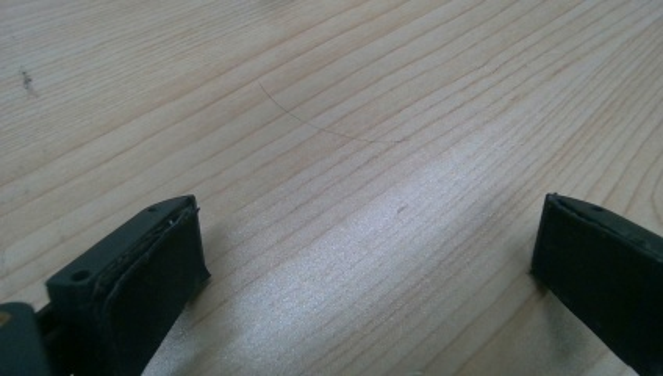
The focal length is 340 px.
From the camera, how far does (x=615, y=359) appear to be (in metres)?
0.080

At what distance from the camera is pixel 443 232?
0.105m

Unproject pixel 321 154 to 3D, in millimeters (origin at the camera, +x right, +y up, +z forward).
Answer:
(-4, 12, 117)

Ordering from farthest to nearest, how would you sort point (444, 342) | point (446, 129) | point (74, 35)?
point (74, 35) > point (446, 129) > point (444, 342)

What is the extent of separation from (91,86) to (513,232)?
160 millimetres

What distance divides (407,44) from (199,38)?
87 millimetres

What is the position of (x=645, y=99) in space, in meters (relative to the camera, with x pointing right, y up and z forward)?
(0.119, 0.034, 0.128)

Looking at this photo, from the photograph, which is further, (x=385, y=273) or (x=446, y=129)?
(x=446, y=129)

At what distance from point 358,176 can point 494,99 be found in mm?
62

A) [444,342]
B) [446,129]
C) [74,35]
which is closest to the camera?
[444,342]

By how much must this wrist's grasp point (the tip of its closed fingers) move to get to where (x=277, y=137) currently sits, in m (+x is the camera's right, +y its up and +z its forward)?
(-0.029, 0.025, 0.007)

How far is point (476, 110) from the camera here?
0.125 meters

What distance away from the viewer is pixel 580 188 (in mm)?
112

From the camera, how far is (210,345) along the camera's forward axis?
0.092 metres

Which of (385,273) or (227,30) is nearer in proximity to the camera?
(385,273)

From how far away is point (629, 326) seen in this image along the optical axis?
0.215 feet

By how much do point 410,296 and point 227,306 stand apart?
0.052m

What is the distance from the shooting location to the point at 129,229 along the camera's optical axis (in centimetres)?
6.7

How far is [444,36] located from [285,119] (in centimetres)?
7.7

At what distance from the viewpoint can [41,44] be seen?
140 mm

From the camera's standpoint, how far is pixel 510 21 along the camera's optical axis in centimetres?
14.6

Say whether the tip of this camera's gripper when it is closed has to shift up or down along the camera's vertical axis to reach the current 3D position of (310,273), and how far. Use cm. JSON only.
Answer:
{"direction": "down", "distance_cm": 1.8}

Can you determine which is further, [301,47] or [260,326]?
[301,47]

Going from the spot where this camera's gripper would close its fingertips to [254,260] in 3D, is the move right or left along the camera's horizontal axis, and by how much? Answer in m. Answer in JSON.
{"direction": "left", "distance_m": 0.033}

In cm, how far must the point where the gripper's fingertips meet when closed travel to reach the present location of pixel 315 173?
2.0

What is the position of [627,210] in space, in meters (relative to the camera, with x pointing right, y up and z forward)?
(0.096, -0.007, 0.109)
